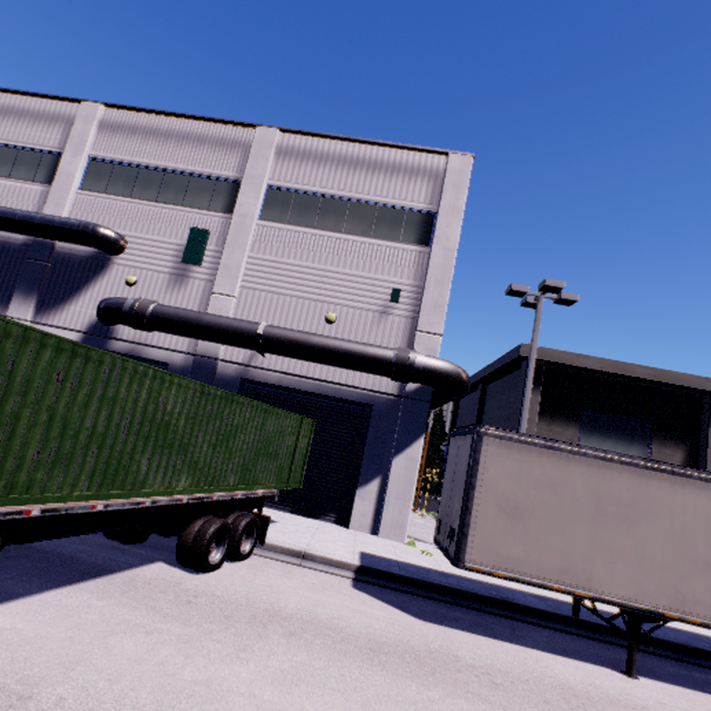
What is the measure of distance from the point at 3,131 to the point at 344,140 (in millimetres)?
15177

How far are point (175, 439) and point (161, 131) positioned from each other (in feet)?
53.9

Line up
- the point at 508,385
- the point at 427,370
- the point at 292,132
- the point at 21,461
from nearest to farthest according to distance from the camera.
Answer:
the point at 21,461 < the point at 427,370 < the point at 292,132 < the point at 508,385

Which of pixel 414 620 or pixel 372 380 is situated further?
pixel 372 380

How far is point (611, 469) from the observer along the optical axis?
29.6 ft

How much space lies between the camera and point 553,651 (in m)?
8.84

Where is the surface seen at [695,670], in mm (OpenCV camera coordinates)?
(7217, 6732, 9706)

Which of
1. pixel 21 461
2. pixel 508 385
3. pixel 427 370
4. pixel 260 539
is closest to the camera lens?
pixel 21 461

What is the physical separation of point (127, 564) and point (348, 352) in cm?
904

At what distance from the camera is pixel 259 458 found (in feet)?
35.5

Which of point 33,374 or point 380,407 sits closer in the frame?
point 33,374

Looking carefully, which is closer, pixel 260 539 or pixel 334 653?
pixel 334 653

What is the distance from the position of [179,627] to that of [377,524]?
991 centimetres

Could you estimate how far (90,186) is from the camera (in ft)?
60.1

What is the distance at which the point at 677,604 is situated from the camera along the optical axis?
27.9 ft

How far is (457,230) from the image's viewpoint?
17.3 m

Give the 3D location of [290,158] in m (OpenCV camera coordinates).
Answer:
(-2.72, -8.13, 18.30)

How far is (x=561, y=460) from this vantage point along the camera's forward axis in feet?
29.7

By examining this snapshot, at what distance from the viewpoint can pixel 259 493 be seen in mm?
10788

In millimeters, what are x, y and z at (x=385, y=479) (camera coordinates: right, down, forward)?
(1038, 4403, 15604)

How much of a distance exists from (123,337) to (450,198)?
13.9 meters

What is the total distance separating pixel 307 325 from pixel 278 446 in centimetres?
623

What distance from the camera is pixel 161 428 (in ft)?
24.1
